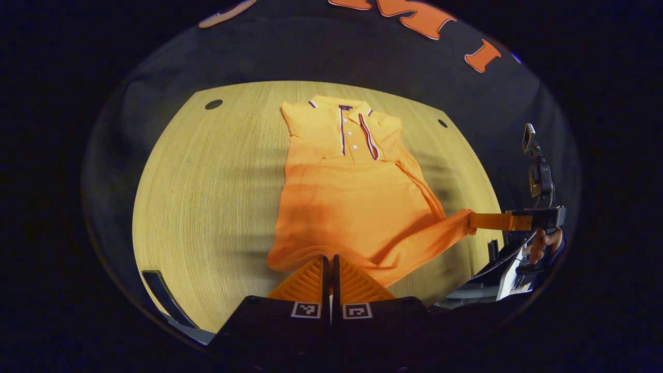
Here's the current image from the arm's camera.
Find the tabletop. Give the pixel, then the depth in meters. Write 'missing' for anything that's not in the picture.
206,197, 0.237 m
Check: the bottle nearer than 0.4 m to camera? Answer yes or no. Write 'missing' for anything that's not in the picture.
missing
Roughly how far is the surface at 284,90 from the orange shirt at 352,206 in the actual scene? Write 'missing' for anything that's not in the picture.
0.454 m.
